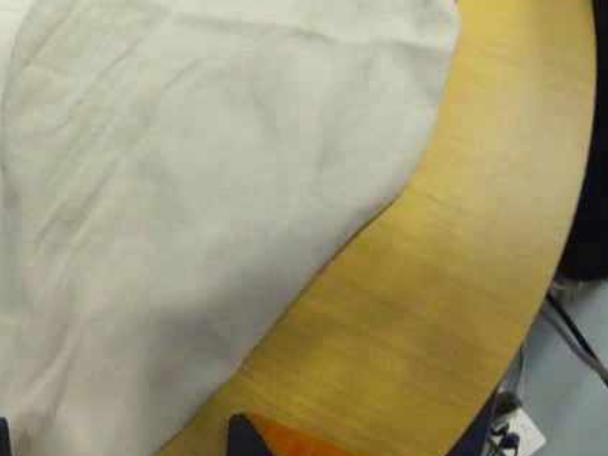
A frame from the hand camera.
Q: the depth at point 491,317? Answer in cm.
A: 16
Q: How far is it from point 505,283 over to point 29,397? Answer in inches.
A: 8
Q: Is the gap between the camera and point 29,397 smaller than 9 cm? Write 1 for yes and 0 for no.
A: 0
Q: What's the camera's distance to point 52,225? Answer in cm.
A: 19
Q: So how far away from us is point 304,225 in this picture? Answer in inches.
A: 7
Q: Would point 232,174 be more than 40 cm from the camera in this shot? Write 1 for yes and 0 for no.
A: 0
